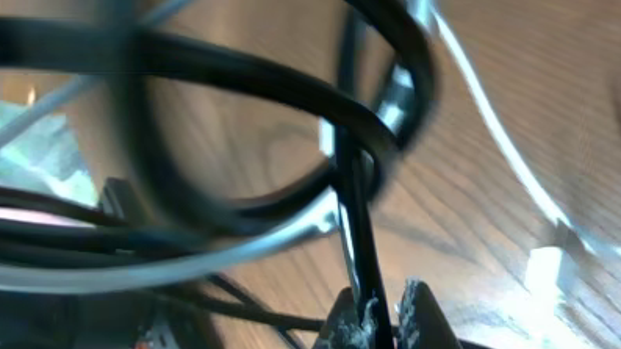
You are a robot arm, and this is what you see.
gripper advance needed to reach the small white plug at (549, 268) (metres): 0.11
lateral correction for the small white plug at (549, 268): right
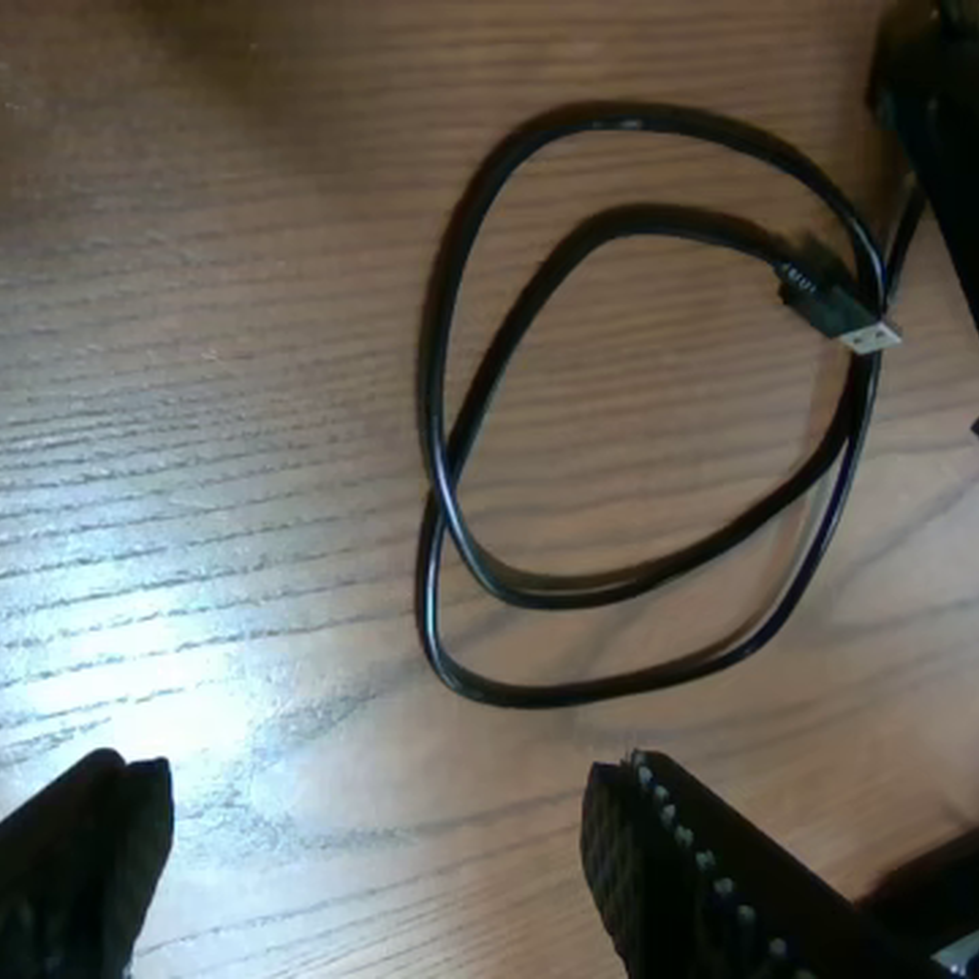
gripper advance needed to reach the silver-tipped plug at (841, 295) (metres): 0.16
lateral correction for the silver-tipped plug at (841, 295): right
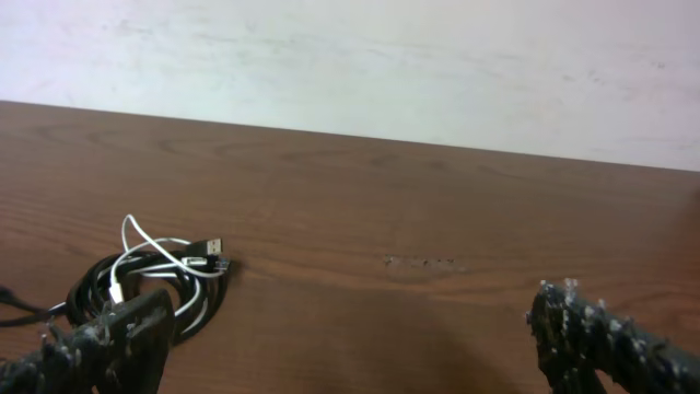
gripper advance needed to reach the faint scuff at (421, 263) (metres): 0.22
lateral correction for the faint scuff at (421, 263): right
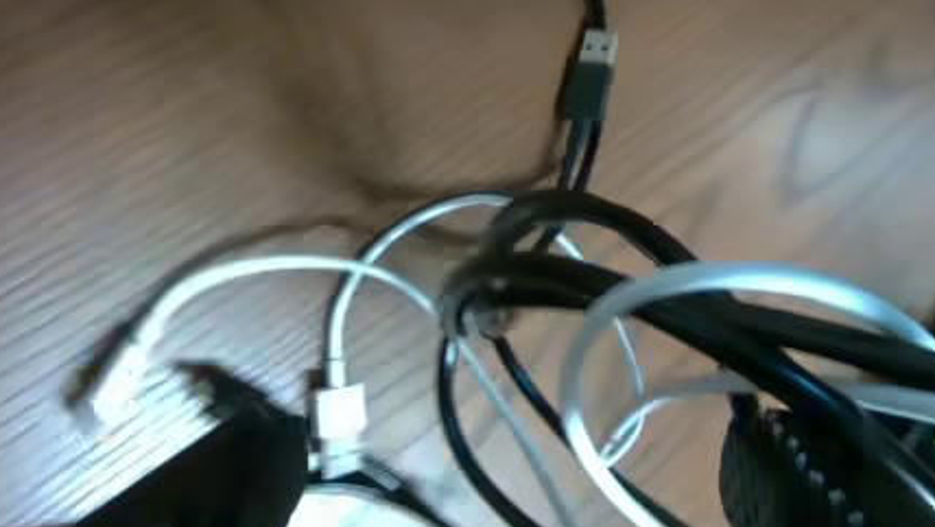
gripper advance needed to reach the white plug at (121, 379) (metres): 0.07
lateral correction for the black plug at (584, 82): right
